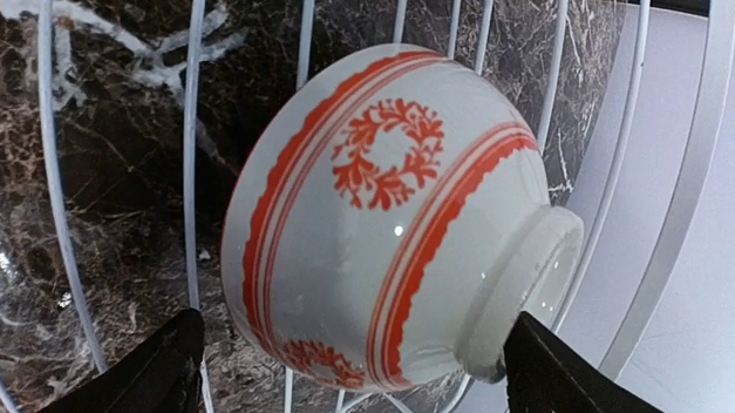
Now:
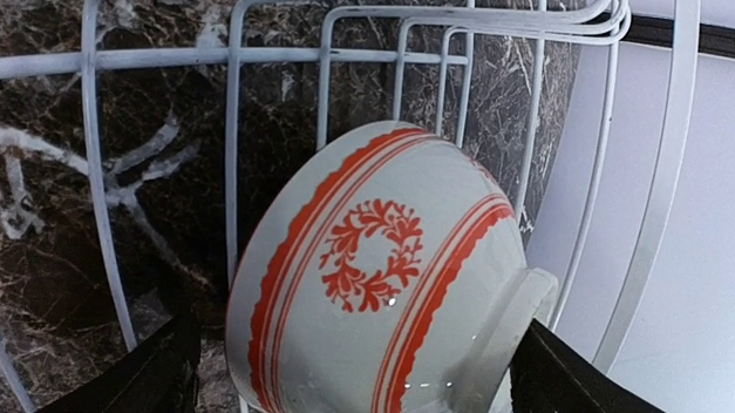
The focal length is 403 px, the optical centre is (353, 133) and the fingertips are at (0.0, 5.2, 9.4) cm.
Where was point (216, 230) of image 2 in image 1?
[256, 123]
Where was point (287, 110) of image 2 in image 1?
[334, 13]
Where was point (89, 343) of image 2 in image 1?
[117, 232]
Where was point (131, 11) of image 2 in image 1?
out of view
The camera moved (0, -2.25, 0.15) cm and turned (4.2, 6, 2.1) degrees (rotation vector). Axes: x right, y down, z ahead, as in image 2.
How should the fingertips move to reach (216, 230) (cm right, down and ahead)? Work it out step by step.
Match in image 1: (256, 123)
Lens distortion: too large to triangulate
Estimated depth ~ 11.5 cm
Right of the camera ~ -4.2 cm
Down from the camera ~ 2.9 cm
From the fingertips = (right, down, depth) - fingertips = (-4.2, 2.9, 11.5) - (0.0, 5.2, 9.4) = (-4.2, -2.3, 2.1) cm
Between the fingers? no
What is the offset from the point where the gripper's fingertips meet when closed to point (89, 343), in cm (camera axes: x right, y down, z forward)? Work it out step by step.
Match in image 1: (117, 232)
Lens distortion: too large to triangulate
Estimated depth ~ 8.7 cm
Right of the camera ~ -7.5 cm
Down from the camera ~ 6.0 cm
From the fingertips = (right, down, depth) - fingertips = (-7.5, 6.0, 8.7) - (0.0, 5.2, 9.4) = (-7.5, 0.8, -0.7) cm
Between the fingers? no
